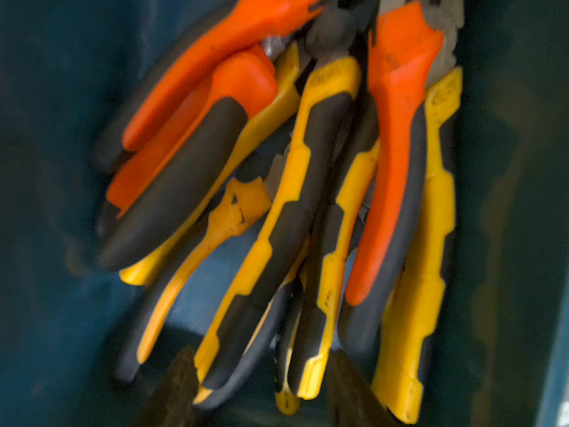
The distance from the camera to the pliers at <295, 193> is 103 millimetres.
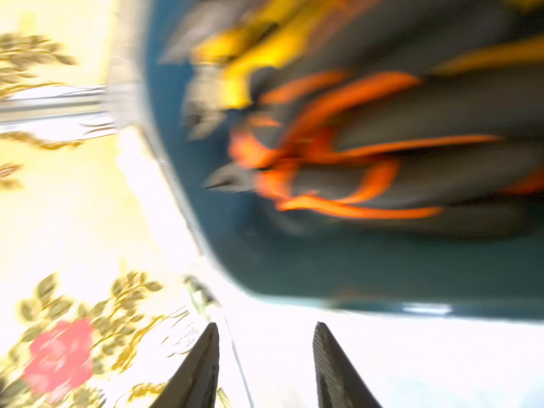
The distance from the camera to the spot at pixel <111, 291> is 451 millimetres.
